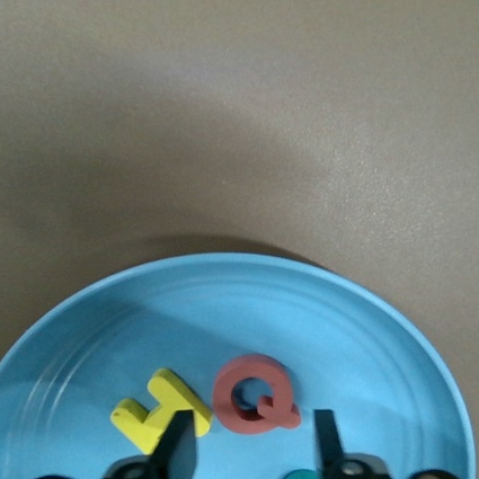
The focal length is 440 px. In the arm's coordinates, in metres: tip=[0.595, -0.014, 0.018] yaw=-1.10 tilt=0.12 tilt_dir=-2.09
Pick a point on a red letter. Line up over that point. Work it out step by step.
Red letter: pixel (276, 410)
Going straight down, the gripper lands at: (254, 415)
Error right in the picture ≈ 0.009 m
Error up in the picture ≈ 0.001 m
Picture right, in the arm's axes = (cos(yaw), sin(yaw)) = (cos(-1.10), sin(-1.10)) = (0.454, -0.891)
Picture up, in the arm's axes = (-sin(yaw), cos(yaw)) = (0.891, 0.454)
Move = error right · picture right + error up · picture up = 0.009 · (0.454, -0.891) + 0.001 · (0.891, 0.454) = (0.005, -0.008) m
New position = tip + move = (0.595, -0.014) + (0.005, -0.008) = (0.600, -0.022) m
Length of the move = √(0.005² + (-0.008)²) = 0.009 m
Lined up already (within 0.02 m)? 0.009 < 0.02, so yes
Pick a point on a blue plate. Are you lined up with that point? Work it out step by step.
Blue plate: pixel (186, 315)
Going straight down, the gripper lands at: (254, 415)
Error right in the picture ≈ -0.026 m
Error up in the picture ≈ 0.041 m
Picture right, in the arm's axes = (cos(yaw), sin(yaw)) = (cos(-1.10), sin(-1.10)) = (0.454, -0.891)
Picture up, in the arm's axes = (-sin(yaw), cos(yaw)) = (0.891, 0.454)
Move = error right · picture right + error up · picture up = -0.026 · (0.454, -0.891) + 0.041 · (0.891, 0.454) = (0.025, 0.042) m
New position = tip + move = (0.595, -0.014) + (0.025, 0.042) = (0.620, 0.028) m
Length of the move = √(0.025² + 0.042²) = 0.049 m
Lined up (within 0.02 m)? 0.049 ≥ 0.02, so no
